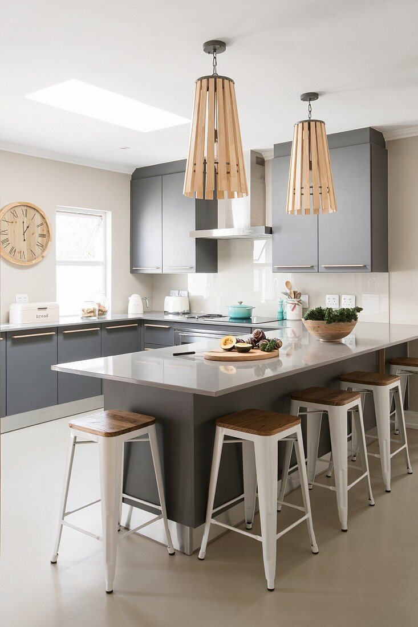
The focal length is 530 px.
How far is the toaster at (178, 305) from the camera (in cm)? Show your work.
Edge pixels: (163, 304), (189, 304)
True size: about 28.3 cm
Apparent size = 189 - 163 = 26 px
Distance from the camera = focal length * true size / apparent size = 530 * 28.3 / 26 = 576.9 cm
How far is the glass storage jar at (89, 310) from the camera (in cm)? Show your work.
Edge pixels: (90, 299), (90, 318)
True size: about 19.1 cm
Apparent size = 318 - 299 = 19 px
Distance from the camera = focal length * true size / apparent size = 530 * 19.1 / 19 = 532.8 cm
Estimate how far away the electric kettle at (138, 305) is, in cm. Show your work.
Edge pixels: (128, 304), (148, 304)
True size: about 23.1 cm
Apparent size = 148 - 128 = 20 px
Distance from the camera = focal length * true size / apparent size = 530 * 23.1 / 20 = 612.1 cm
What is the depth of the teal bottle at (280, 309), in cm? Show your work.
Edge pixels: (280, 299), (280, 320)
True size: about 21.2 cm
Apparent size = 320 - 299 = 21 px
Distance from the camera = focal length * true size / apparent size = 530 * 21.2 / 21 = 535.0 cm
